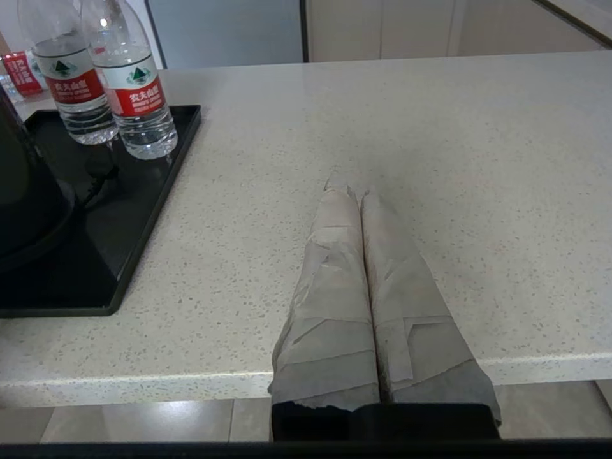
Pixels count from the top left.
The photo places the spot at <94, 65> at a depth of 19.5 inches.
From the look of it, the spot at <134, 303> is 13.7 inches from the camera.
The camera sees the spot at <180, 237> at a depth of 15.6 inches.
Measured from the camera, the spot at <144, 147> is 19.7 inches away.
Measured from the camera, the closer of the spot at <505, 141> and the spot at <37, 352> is the spot at <37, 352>.
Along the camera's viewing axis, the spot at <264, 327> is 12.6 inches out.
